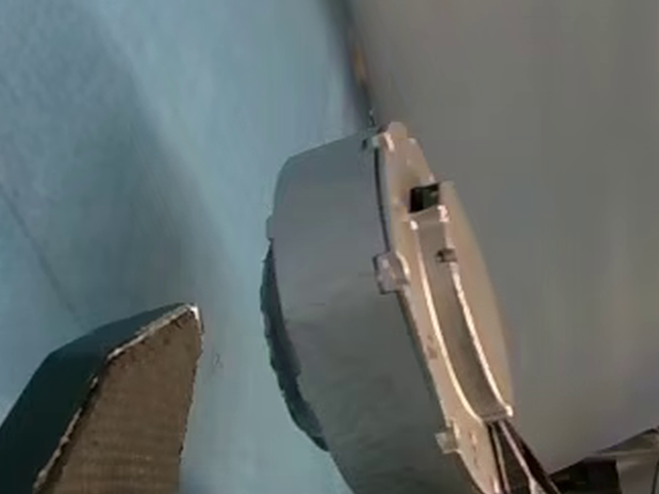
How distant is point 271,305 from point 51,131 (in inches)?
3.30

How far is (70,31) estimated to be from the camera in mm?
198

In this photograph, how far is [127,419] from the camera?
84mm

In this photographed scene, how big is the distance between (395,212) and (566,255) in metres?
0.73

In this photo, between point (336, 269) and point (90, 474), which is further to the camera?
point (336, 269)

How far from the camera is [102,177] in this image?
0.670 feet

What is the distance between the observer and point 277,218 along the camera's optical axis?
134mm

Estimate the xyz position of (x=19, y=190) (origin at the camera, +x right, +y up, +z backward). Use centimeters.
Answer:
(-6.3, 1.2, -16.9)

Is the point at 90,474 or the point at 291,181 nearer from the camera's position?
the point at 90,474

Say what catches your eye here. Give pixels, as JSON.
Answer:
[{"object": "housing", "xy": [371, 326]}]

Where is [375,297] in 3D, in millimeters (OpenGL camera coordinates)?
(7, -7, -118)

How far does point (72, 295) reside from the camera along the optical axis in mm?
180

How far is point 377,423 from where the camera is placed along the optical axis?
125mm

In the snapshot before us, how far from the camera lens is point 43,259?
0.566ft

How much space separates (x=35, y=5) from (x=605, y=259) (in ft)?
2.42

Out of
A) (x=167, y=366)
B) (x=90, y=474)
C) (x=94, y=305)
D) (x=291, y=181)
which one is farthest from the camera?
(x=94, y=305)

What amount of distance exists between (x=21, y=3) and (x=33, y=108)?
2.4 centimetres

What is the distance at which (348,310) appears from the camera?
119 mm
